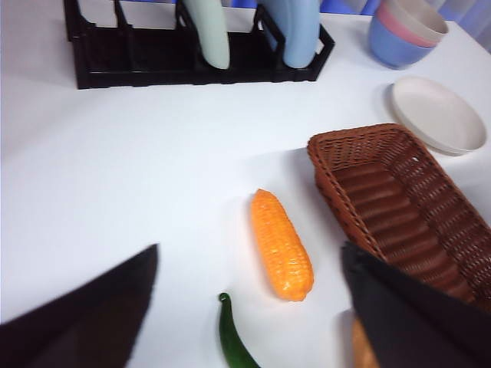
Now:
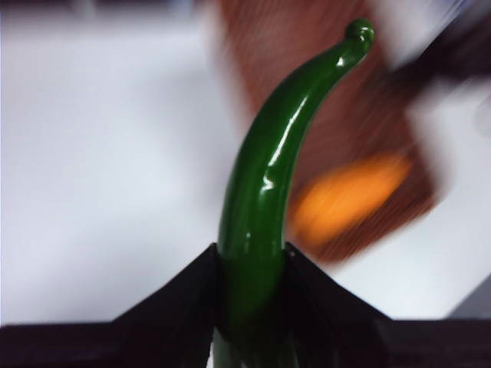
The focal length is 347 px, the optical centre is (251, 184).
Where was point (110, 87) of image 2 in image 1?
[229, 159]
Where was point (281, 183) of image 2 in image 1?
moved
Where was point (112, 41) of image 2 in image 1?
[229, 119]
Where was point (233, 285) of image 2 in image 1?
moved
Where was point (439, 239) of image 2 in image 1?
out of view
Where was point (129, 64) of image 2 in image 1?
[243, 139]
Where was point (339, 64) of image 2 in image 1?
moved
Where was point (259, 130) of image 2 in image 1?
moved
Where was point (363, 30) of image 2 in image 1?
moved
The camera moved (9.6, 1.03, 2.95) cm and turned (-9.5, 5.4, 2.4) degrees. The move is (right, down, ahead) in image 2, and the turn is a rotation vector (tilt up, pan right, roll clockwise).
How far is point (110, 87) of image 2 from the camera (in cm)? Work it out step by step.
Same point in image 1: (229, 159)
Lens distortion: small
With the camera's turn undone = (229, 159) rotated by (9.5, -5.4, -2.4) degrees = (192, 101)
Parallax in x = 192 − 110 = 82 px
Pixels from centre = 192 − 251 = -59 px
Depth = (focal length × move right − pixels from centre × move ahead) / parallax = (347 × 9.6 − (-59) × 2.95) / 82 = (3331.2 − (-174.05)) / 82 = 3505.25 / 82 = 42.7 cm
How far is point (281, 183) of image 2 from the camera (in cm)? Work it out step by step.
Same point in image 1: it moved, so can't triangulate
Depth by eye ≈ 10.7 cm
